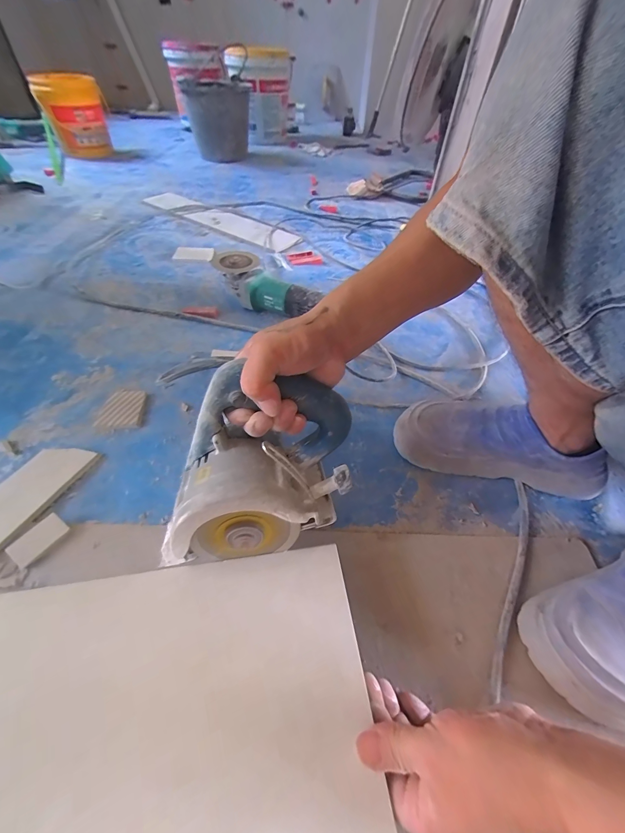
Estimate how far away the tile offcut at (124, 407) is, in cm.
50.6
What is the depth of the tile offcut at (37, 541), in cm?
36.6
